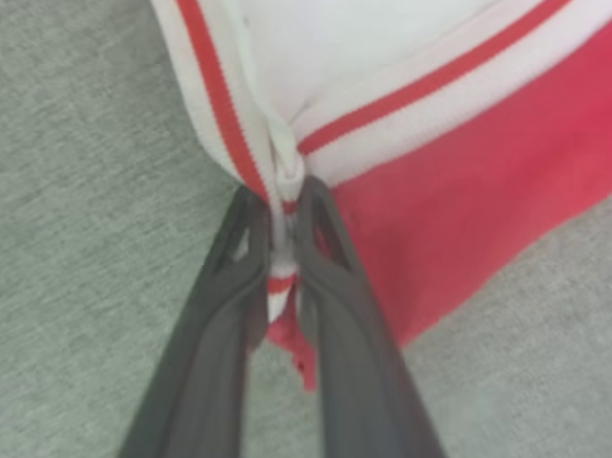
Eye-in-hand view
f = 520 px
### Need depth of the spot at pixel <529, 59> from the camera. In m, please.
Roughly 0.100 m.

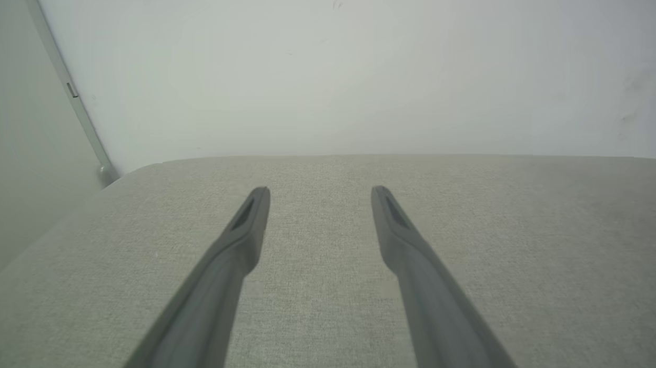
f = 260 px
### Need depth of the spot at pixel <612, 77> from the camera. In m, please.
Roughly 0.552 m.

